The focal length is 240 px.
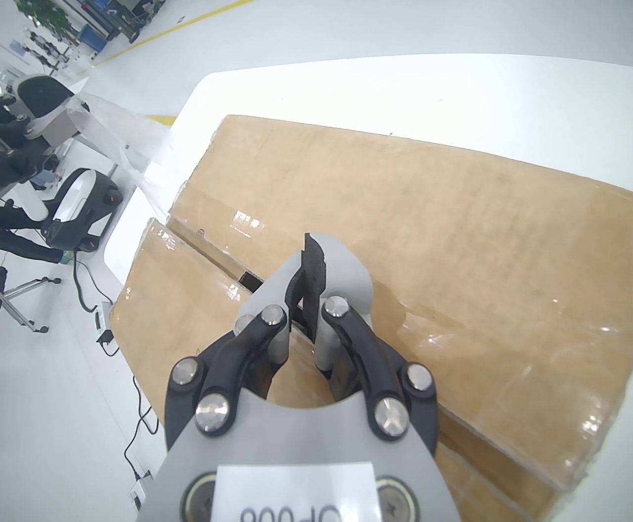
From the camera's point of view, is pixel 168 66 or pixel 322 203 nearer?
pixel 322 203

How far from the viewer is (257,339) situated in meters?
0.077

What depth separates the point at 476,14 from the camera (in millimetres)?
1024

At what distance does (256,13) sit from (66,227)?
7.562ft

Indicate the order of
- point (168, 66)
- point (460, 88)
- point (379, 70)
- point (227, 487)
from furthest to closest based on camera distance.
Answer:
point (168, 66) → point (379, 70) → point (460, 88) → point (227, 487)

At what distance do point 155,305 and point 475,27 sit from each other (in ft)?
5.438

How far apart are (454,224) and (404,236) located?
2.5 cm

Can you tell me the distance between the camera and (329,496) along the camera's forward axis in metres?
0.045

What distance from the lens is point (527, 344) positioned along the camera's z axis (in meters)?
0.094

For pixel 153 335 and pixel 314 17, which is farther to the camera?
pixel 314 17

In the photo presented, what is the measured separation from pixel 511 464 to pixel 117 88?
175.21 inches

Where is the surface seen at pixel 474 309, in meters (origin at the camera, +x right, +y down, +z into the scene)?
(0.077, 0.026, 0.106)

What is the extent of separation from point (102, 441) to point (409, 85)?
6.788 ft

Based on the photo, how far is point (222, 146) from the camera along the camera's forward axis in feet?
0.662

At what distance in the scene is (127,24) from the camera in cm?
348.8

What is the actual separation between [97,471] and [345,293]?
2.037 m

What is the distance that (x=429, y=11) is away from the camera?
1.145m

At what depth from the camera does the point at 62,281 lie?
6.507 ft

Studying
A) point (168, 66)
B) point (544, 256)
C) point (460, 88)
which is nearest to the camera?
point (544, 256)

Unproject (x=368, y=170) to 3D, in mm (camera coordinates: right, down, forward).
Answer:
(36, -50, 143)

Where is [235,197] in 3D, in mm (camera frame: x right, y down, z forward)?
(-56, -42, 180)

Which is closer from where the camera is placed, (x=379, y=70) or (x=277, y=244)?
(x=277, y=244)

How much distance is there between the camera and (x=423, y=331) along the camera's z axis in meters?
0.112
